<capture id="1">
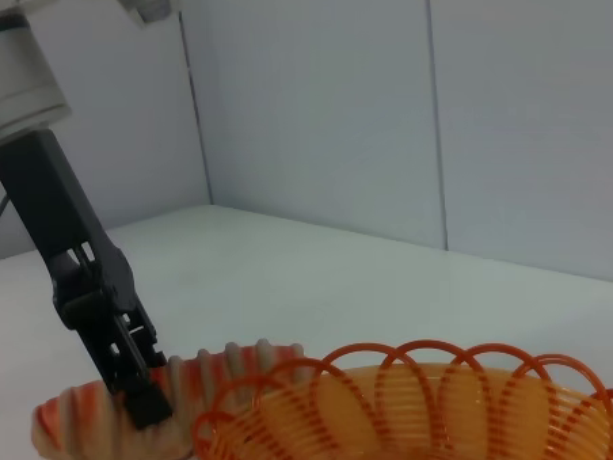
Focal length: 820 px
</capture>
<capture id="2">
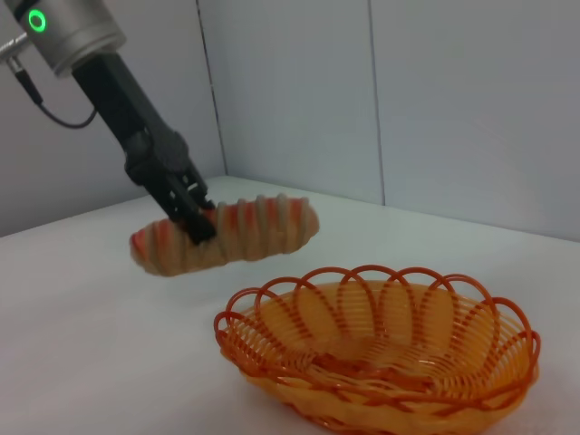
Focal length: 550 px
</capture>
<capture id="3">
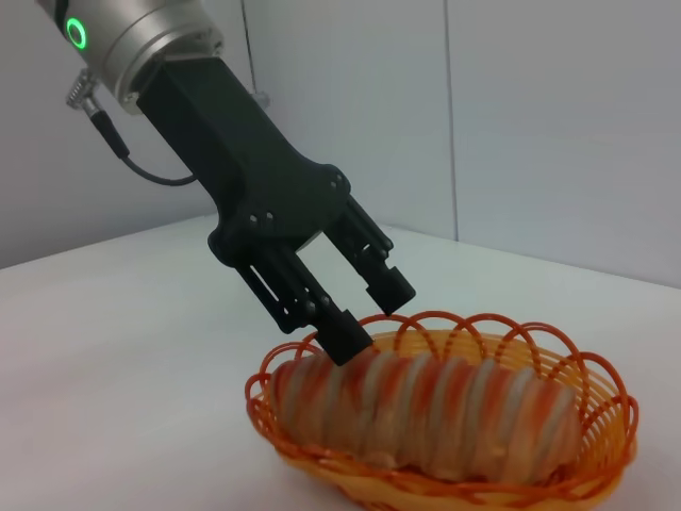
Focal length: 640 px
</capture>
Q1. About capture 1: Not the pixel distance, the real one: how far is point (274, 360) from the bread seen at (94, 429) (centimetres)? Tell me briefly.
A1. Somewhere around 9.6 cm.

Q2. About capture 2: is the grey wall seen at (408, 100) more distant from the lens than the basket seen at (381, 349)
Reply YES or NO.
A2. YES.

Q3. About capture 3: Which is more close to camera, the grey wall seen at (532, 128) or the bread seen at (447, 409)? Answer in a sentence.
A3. The bread is closest.

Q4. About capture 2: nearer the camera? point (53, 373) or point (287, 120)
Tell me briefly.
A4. Point (53, 373), by the look of it.

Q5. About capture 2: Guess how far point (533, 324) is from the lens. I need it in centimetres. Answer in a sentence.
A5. Its depth is about 38.5 cm.

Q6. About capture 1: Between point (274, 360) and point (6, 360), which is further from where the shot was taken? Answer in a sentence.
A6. I'd go with point (6, 360).

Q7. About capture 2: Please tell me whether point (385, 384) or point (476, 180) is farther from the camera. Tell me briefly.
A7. Point (476, 180).

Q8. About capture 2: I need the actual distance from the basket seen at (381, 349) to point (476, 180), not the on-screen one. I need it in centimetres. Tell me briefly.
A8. About 27.7 cm, straight-line.

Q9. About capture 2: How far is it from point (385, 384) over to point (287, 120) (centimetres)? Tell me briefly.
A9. ~55.0 cm

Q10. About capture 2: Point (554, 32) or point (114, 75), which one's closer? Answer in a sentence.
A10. Pretty sure it's point (114, 75).

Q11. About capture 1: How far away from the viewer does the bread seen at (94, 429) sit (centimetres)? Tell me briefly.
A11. Depth: 39.5 cm.

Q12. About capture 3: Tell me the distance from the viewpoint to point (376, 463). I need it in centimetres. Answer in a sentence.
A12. The depth is 27.8 cm.

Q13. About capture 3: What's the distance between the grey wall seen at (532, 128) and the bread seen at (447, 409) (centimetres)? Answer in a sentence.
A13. I'd say 36.7 cm.

